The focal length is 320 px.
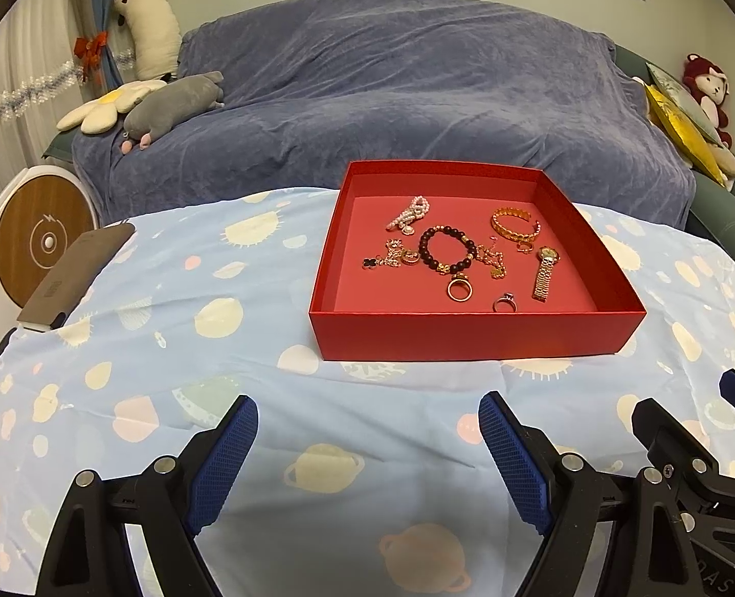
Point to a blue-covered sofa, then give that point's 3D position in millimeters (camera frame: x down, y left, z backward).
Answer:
(394, 100), at (-582, -76, -796)

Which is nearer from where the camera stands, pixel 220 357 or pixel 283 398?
pixel 283 398

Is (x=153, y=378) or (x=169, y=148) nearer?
(x=153, y=378)

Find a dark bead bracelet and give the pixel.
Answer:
(446,248)

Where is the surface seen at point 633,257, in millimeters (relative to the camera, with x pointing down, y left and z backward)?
(-58, -335, -293)

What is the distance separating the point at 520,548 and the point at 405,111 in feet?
2.860

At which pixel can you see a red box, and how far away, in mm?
(470, 337), 190 mm

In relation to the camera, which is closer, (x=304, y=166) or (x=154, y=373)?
(x=154, y=373)

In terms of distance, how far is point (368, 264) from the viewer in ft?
0.933

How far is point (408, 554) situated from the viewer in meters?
0.125

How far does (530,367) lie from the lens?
19.9 cm

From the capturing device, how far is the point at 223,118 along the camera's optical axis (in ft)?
2.701

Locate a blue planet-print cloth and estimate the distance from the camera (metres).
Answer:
(215, 330), 0.240 metres

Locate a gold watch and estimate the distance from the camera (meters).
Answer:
(544, 273), 0.263 meters

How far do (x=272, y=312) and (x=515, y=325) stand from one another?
0.183 metres

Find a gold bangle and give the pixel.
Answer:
(515, 224)

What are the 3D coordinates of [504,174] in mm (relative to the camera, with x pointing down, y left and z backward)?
(-153, -166, -341)

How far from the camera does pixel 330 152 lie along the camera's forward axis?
2.459ft

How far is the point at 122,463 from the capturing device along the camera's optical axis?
0.503 feet

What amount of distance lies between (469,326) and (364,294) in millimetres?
104

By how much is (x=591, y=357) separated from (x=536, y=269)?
105 millimetres

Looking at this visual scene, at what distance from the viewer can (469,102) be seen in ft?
2.612

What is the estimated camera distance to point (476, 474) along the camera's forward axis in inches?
6.08
